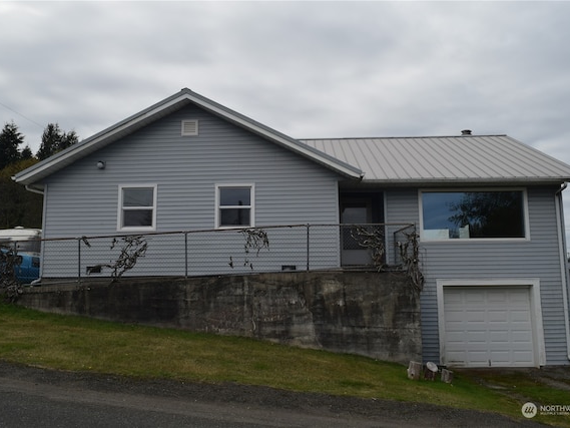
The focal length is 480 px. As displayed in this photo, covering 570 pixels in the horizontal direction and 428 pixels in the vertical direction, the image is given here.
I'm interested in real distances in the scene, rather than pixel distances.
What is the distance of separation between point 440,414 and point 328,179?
23.4 ft

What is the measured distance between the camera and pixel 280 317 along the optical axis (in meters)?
10.8

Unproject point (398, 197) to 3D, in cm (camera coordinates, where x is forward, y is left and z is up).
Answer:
(1336, -316, 45)

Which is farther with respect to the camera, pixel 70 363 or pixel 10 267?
pixel 10 267

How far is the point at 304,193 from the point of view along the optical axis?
13068 millimetres

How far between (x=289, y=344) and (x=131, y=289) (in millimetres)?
3944

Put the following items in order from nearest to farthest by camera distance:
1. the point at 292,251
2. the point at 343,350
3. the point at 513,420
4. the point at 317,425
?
the point at 317,425
the point at 513,420
the point at 343,350
the point at 292,251

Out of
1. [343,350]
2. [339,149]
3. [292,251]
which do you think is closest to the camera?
[343,350]

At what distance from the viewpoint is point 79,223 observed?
520 inches

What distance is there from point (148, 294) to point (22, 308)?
328 centimetres

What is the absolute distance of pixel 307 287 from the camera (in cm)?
1085

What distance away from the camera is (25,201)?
1518 inches

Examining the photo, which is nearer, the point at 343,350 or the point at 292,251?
the point at 343,350

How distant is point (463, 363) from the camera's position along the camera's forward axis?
12.6 metres

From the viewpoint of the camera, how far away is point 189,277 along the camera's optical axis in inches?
451

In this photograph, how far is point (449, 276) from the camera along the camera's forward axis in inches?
507

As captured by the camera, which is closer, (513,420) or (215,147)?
(513,420)

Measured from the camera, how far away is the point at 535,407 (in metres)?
8.60

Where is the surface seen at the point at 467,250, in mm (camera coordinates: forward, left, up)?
(12985, -4931, -976)

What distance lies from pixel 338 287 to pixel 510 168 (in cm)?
644

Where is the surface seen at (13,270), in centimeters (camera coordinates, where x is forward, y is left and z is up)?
(1193, 688, -142)

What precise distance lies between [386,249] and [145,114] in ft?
24.3

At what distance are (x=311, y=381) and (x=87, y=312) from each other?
6.07m
